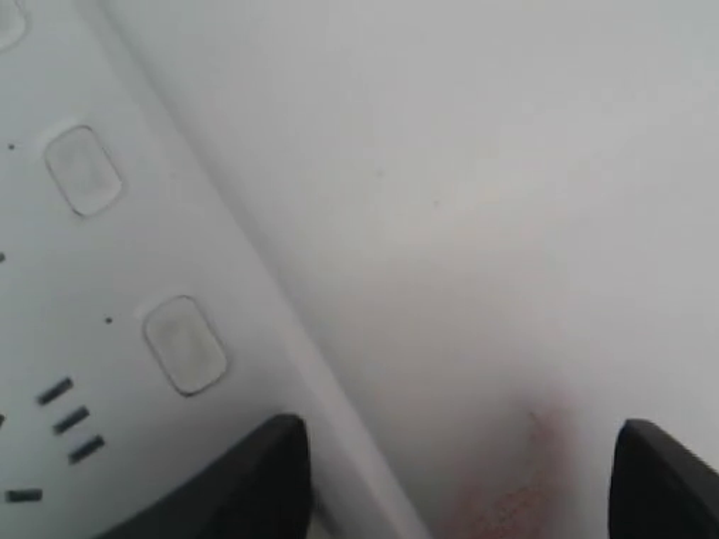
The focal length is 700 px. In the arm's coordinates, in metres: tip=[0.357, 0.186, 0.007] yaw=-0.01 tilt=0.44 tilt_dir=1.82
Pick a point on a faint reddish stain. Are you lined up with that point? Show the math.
Faint reddish stain: at (504, 526)
Spot straight below the gripper: (469, 484)
Offset right in the picture ~ 0.007 m
Offset up in the picture ~ -0.007 m
Picture right, in the arm's axes = (cos(yaw), sin(yaw)) = (cos(-0.01), sin(-0.01)) = (1.000, -0.010)
Picture up, in the arm's axes = (-sin(yaw), cos(yaw)) = (0.010, 1.000)
Move = offset right * picture right + offset up * picture up = 0.007 * (1.000, -0.010) + (-0.007) * (0.010, 1.000) = (0.007, -0.007) m
Goal = tip + move = (0.357, 0.186) + (0.007, -0.007) = (0.364, 0.179) m
Length of the move = sqrt(0.007**2 + (-0.007)**2) = 0.010 m
Lined up (within 0.02 m)? 0.010 < 0.02, so yes
